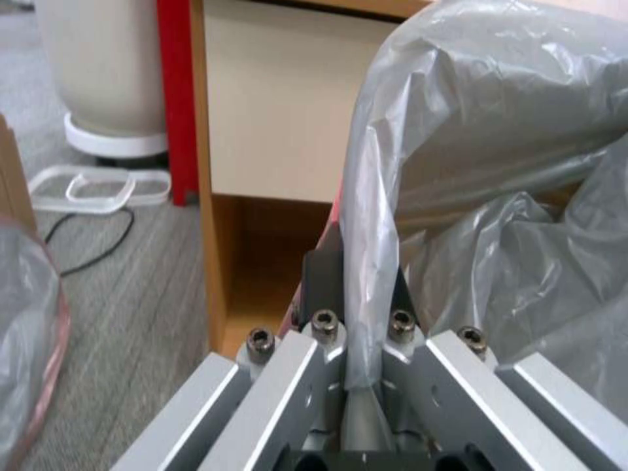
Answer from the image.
Input: Camera distance of pixel <18, 270>?
Output: 0.480 metres from the camera.
Input: Depth of pixel <52, 135> from the viewer?
Output: 1.111 metres.
Input: Say the depth of pixel <55, 271>.
Output: 0.488 metres, roughly.
Input: So how far away from us is pixel <515, 133> in this picture?
Output: Looks like 0.152 metres.
Input: what depth is pixel <21, 65> at
Output: Approximately 1.635 metres.
Input: I need to know: is pixel <164, 193> nearer the camera than pixel <258, 176> is? (yes/no)
Output: no
Input: How distant is pixel <258, 176> from pixel <52, 135>?
Output: Estimated: 1.166 metres.
